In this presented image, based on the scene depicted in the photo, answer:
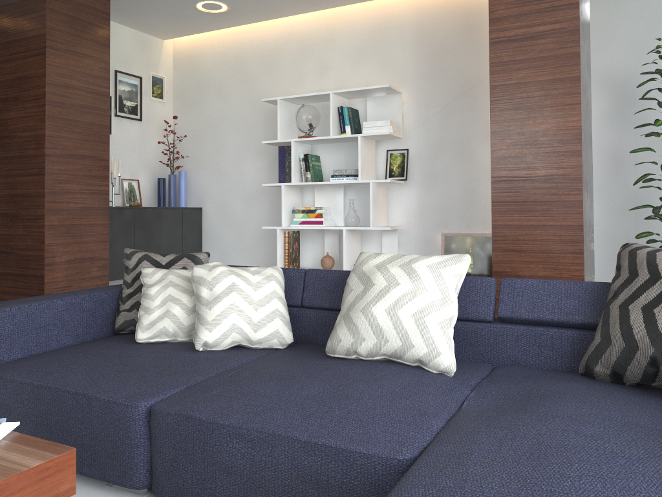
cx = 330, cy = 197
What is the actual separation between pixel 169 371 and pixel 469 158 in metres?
2.97

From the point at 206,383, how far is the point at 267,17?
378 centimetres

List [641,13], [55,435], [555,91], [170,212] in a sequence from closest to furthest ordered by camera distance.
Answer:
1. [55,435]
2. [555,91]
3. [641,13]
4. [170,212]

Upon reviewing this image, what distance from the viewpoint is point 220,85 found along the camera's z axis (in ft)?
17.7

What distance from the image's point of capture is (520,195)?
302cm

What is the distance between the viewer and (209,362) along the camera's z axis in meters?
2.11

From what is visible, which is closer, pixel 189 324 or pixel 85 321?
pixel 189 324

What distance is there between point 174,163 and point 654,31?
419 cm

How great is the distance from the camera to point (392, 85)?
4612mm

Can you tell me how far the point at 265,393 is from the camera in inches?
67.2

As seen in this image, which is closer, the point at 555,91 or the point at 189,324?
the point at 189,324

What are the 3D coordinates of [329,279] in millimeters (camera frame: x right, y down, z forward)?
(-7, 353, 2452)

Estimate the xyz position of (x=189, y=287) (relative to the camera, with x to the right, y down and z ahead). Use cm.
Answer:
(-61, 39, 248)

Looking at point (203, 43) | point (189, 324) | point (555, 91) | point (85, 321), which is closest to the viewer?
point (189, 324)

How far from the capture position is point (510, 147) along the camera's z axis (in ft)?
10.0

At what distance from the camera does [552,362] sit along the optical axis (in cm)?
199

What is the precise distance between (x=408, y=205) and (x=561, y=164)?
1713 millimetres

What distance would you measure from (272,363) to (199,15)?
366cm

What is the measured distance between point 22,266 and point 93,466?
2.70 meters

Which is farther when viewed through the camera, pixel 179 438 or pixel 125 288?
pixel 125 288

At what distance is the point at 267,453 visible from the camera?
4.86ft

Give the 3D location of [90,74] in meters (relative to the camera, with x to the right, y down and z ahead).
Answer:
(-1.80, -0.93, 4.29)

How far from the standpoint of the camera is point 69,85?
13.5 feet
